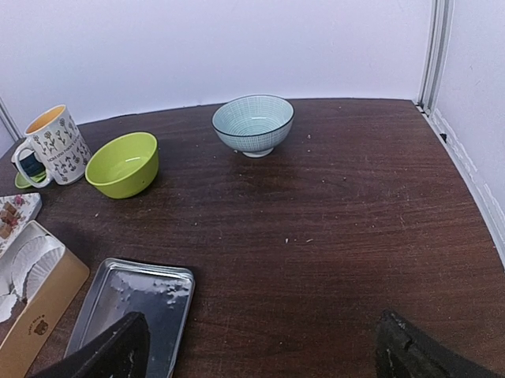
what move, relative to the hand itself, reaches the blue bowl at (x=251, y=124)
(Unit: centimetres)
1.1 cm to the left, then 1.6 cm up, then 33.6 cm forward.
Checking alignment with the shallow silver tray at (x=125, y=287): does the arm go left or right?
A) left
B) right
A)
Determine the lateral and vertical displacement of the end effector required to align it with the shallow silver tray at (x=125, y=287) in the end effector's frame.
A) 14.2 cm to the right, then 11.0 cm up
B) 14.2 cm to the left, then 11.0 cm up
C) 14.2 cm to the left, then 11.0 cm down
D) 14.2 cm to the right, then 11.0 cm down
C)
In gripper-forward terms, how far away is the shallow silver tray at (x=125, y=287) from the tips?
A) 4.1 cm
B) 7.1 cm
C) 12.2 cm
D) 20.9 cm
C)
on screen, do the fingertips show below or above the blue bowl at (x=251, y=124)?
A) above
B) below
B)
